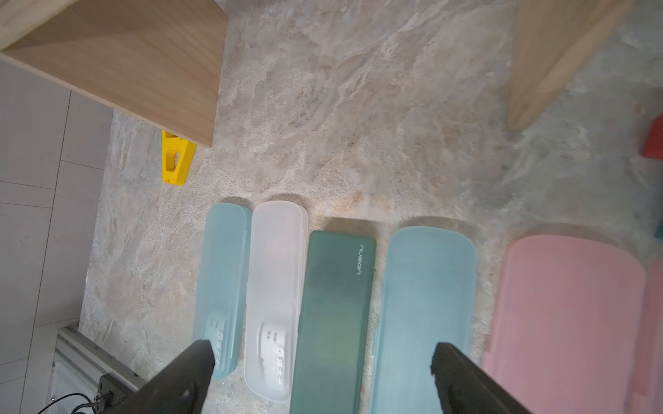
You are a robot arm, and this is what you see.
> The spot at pixel [385, 168] is how far from the camera?
251 mm
> How far is the spot at pixel [211, 241] from me, looking through this camera?
347 mm
> Roughly how much farther back than the spot at pixel [560, 42] is the spot at pixel [392, 64]?
127 mm
